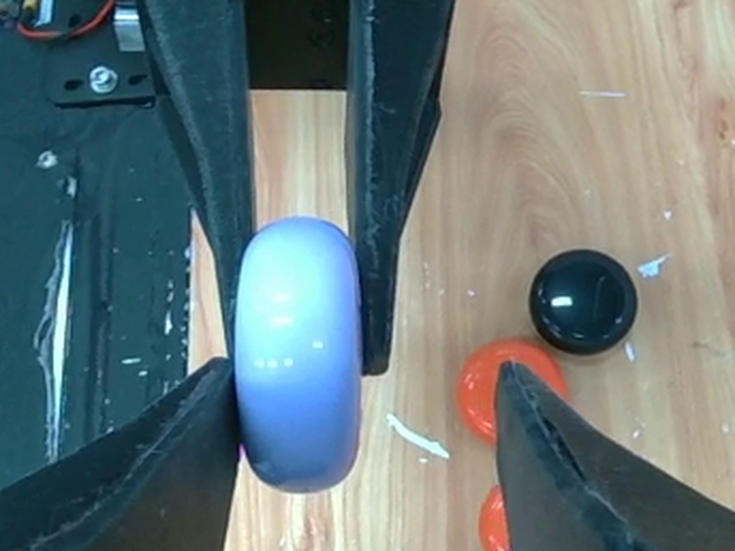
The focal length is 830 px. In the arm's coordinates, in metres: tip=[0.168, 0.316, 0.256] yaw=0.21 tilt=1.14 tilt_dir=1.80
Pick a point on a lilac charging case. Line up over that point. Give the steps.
Lilac charging case: at (295, 344)
Going straight down, the gripper lands at: (370, 383)
Gap right in the image ~ -0.010 m
Gap up in the image ~ 0.003 m
Image right, in the arm's axes = (cos(yaw), sin(yaw)) = (cos(0.21), sin(0.21)) = (0.978, 0.208)
Image up, in the arm's axes = (-sin(yaw), cos(yaw)) = (-0.208, 0.978)
Move = gap right * image right + gap up * image up = -0.010 * (0.978, 0.208) + 0.003 * (-0.208, 0.978) = (-0.010, 0.001) m
Goal = tip + move = (0.168, 0.316) + (-0.010, 0.001) = (0.158, 0.317) m
Distance to move = sqrt((-0.010)**2 + 0.001**2) = 0.010 m
Lined up before the move (within 0.02 m)? 0.010 < 0.02, so yes
